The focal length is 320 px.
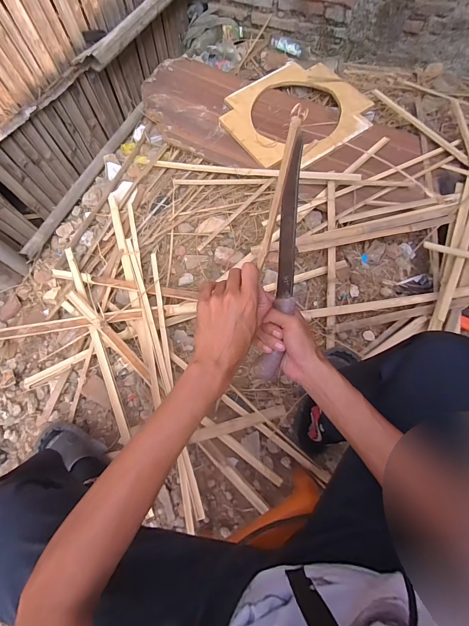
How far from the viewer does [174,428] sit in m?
0.376

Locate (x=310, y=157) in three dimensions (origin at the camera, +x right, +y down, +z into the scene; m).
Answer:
(0.258, -0.541, 1.062)

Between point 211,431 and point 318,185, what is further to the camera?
point 318,185

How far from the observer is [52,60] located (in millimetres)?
794

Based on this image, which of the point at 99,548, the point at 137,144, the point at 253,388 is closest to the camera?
the point at 99,548

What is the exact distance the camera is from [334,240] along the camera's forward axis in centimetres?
98.4

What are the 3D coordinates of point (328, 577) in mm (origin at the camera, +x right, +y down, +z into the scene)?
(117, 338, 473)

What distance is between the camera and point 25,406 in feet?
2.898

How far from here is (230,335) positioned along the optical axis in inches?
15.66

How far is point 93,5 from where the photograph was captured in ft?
2.749

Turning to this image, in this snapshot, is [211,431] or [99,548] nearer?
[99,548]

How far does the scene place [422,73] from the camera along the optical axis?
1214 millimetres

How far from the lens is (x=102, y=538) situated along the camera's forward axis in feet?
1.059

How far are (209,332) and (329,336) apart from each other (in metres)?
0.638

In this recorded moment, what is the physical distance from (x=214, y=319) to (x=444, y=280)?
2.611ft

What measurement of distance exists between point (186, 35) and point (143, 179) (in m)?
0.782

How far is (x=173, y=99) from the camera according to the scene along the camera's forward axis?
115.2cm

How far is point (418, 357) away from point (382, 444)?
0.157 metres

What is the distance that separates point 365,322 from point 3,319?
1.080 meters

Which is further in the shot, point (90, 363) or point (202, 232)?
point (202, 232)

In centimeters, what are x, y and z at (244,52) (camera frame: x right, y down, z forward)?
(4.2, -115.7, 127.9)

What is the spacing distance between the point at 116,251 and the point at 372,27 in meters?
1.303

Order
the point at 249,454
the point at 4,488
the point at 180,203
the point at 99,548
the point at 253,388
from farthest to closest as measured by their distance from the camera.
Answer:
the point at 180,203 → the point at 253,388 → the point at 249,454 → the point at 4,488 → the point at 99,548
